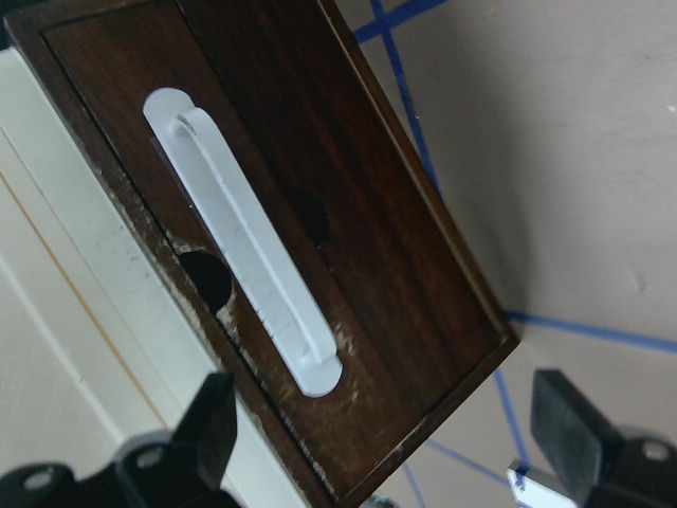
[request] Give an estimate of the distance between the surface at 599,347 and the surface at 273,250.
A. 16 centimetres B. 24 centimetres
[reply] B
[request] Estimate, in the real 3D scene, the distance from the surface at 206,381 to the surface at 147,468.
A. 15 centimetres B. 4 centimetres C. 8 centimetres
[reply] B
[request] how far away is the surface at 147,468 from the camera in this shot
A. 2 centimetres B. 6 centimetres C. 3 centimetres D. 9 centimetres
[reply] D
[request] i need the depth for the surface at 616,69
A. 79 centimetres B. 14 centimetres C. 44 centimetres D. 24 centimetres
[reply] D
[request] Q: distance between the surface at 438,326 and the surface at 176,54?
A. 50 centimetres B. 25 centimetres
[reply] B
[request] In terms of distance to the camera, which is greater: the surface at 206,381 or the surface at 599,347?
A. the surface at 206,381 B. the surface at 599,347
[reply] B
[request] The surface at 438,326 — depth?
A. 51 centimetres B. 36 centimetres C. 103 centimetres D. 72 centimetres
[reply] B
